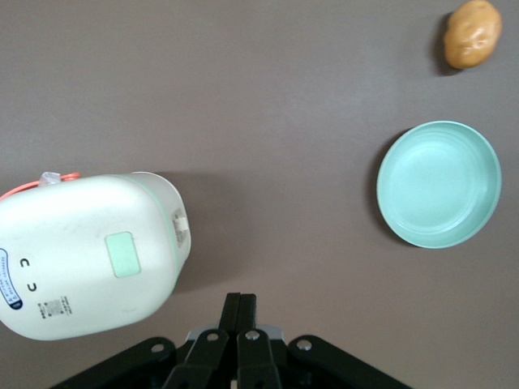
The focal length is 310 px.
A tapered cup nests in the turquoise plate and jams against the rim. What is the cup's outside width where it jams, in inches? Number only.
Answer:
7.3
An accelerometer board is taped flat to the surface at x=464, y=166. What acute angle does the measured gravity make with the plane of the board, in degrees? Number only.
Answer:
82
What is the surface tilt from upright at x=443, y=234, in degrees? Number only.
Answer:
70
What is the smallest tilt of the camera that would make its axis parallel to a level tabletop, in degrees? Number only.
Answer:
82
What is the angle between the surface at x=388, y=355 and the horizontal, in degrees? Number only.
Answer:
0
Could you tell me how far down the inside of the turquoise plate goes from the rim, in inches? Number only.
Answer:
0.7
